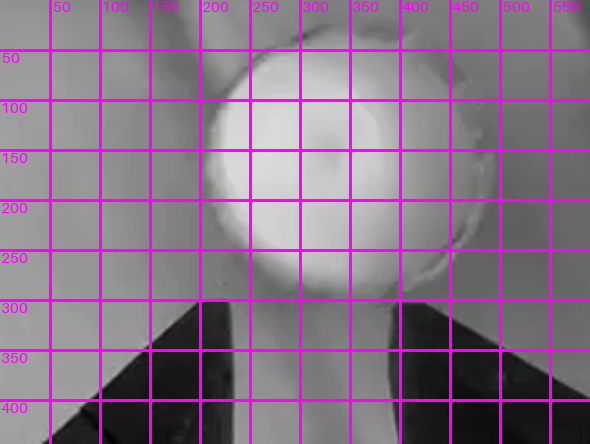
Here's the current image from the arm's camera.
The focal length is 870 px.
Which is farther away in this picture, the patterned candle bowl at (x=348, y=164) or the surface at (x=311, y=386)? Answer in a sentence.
Of the patterned candle bowl at (x=348, y=164) and the surface at (x=311, y=386), the one sitting further away is the surface at (x=311, y=386).
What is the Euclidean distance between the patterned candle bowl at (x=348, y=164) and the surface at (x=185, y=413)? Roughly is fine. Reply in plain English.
Straight-line distance, the patterned candle bowl at (x=348, y=164) to the surface at (x=185, y=413): 114 millimeters.
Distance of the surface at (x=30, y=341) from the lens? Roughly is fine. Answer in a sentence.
The surface at (x=30, y=341) lies at roughly 229 millimeters from the camera.
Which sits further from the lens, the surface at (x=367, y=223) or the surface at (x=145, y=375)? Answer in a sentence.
Of the surface at (x=145, y=375) and the surface at (x=367, y=223), the one with the larger depth is the surface at (x=367, y=223).
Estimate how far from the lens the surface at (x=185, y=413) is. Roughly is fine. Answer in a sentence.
The distance from the camera to the surface at (x=185, y=413) comes out to 74 millimeters.
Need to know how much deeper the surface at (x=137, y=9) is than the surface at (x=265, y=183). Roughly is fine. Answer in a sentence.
How much farther the surface at (x=137, y=9) is than the surface at (x=265, y=183) from the camera: 40 millimeters.
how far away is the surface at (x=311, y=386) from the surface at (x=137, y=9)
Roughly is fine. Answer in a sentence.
The distance of the surface at (x=137, y=9) from the surface at (x=311, y=386) is about 108 millimeters.
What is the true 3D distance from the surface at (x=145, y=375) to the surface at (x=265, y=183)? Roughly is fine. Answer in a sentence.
Taking depth into account, the surface at (x=145, y=375) and the surface at (x=265, y=183) are 105 millimeters apart.
